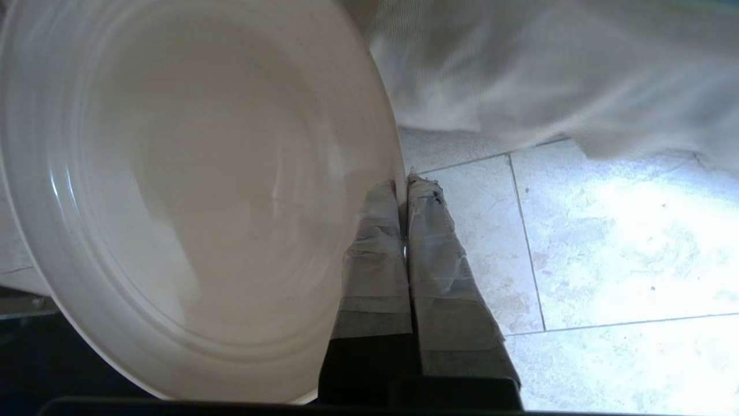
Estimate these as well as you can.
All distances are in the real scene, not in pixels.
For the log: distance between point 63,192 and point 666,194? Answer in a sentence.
The direct distance between point 63,192 and point 666,194 works out to 27.9 inches.

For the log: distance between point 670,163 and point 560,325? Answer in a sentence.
The direct distance between point 670,163 and point 560,325 works out to 12.2 inches.

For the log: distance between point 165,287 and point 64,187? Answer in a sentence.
The direct distance between point 165,287 and point 64,187 works out to 2.8 inches.

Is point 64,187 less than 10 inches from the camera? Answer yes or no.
Yes.

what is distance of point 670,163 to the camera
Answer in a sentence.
In this image, the depth of point 670,163 is roughly 21.6 inches.

